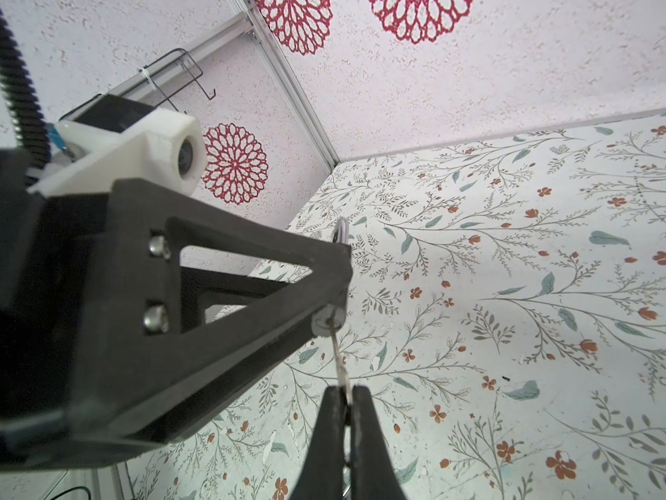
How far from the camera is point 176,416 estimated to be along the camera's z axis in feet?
0.347

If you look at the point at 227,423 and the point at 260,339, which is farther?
the point at 227,423

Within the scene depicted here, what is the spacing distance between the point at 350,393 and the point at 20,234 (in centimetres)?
9.2

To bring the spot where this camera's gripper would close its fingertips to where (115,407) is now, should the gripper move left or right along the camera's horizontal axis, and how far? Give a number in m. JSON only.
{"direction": "left", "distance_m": 0.050}

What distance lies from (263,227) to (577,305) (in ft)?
0.997

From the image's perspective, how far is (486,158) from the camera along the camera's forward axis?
45.9 cm

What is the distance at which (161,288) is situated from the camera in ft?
0.258

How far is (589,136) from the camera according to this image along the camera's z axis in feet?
1.226

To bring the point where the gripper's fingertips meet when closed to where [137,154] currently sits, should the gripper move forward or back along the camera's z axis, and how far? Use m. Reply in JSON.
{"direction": "forward", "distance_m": 0.034}

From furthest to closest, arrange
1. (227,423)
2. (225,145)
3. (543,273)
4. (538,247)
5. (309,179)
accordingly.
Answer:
(309,179) > (225,145) > (227,423) > (538,247) > (543,273)

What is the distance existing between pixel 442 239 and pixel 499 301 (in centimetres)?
12.3

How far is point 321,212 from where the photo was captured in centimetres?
64.2

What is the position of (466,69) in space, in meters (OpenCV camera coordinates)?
(0.238, -0.301, 0.477)

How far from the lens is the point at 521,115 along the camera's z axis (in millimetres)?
476

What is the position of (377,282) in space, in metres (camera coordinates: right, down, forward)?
(0.067, 0.044, 0.410)

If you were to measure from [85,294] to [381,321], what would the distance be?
0.325m

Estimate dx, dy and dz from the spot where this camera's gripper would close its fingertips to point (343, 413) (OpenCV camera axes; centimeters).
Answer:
(-0.1, -0.4, -1.4)

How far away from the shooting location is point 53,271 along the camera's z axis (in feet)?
0.238

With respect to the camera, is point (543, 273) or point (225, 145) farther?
point (225, 145)

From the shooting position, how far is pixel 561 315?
0.257m

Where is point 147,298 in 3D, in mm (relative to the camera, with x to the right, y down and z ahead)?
(-48, 12, 75)

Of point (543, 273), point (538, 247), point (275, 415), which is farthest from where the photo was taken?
point (275, 415)

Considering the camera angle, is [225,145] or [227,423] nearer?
[227,423]

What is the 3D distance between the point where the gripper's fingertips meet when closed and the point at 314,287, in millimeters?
38

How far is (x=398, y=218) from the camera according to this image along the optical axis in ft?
1.580

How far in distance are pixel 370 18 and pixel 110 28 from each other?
45.4 cm

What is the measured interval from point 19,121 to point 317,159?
2.391ft
